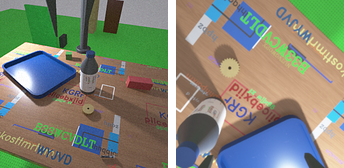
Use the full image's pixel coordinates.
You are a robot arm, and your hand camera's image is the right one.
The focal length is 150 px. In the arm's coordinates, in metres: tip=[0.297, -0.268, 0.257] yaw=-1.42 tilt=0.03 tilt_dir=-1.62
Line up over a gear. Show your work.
Gear: pixel (226, 69)
Going straight down, the gripper lands at: (249, 84)
Gap right in the picture ~ -0.051 m
Gap up in the picture ~ 0.036 m
Picture right, in the arm's axes = (cos(yaw), sin(yaw)) = (cos(-1.42), sin(-1.42)) = (0.150, -0.989)
Picture up, in the arm's axes = (-sin(yaw), cos(yaw)) = (0.989, 0.150)
Move = gap right * picture right + gap up * picture up = -0.051 * (0.150, -0.989) + 0.036 * (0.989, 0.150) = (0.028, 0.056) m
Target = tip + move = (0.297, -0.268) + (0.028, 0.056) = (0.325, -0.212) m
Distance to move = sqrt(0.028**2 + 0.056**2) = 0.063 m
Lined up to begin with (within 0.02 m)? 0.063 >= 0.02, so no
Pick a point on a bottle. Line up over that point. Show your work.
Bottle: pixel (199, 131)
Going straight down, the gripper lands at: (249, 84)
Gap right in the picture ~ -0.077 m
Gap up in the picture ~ -0.043 m
Picture right, in the arm's axes = (cos(yaw), sin(yaw)) = (cos(-1.42), sin(-1.42)) = (0.150, -0.989)
Picture up, in the arm's axes = (-sin(yaw), cos(yaw)) = (0.989, 0.150)
Move = gap right * picture right + gap up * picture up = -0.077 * (0.150, -0.989) + (-0.043) * (0.989, 0.150) = (-0.054, 0.070) m
Target = tip + move = (0.297, -0.268) + (-0.054, 0.070) = (0.243, -0.198) m
Distance to move = sqrt((-0.054)**2 + 0.070**2) = 0.088 m
Lined up to begin with (within 0.02 m)? 0.088 >= 0.02, so no
